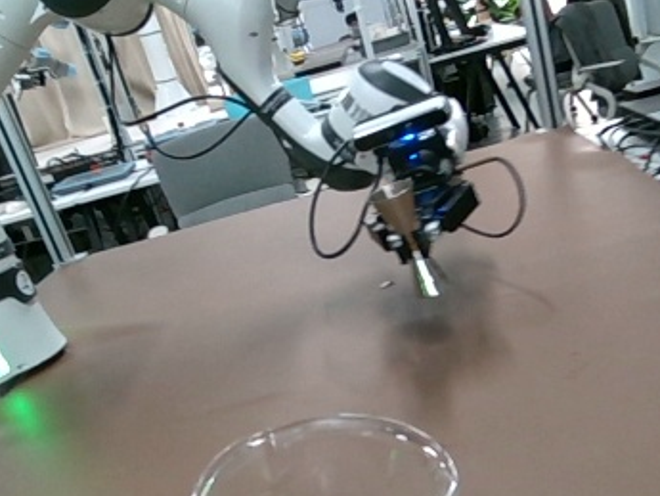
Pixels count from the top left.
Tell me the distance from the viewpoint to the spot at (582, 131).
156.4 cm
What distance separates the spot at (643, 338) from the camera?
69.3 cm
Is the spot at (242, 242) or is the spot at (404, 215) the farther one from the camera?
The spot at (242, 242)
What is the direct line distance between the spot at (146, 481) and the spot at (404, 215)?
37.9 cm
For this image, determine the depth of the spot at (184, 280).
135.1 cm
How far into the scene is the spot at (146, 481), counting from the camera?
71.4 cm
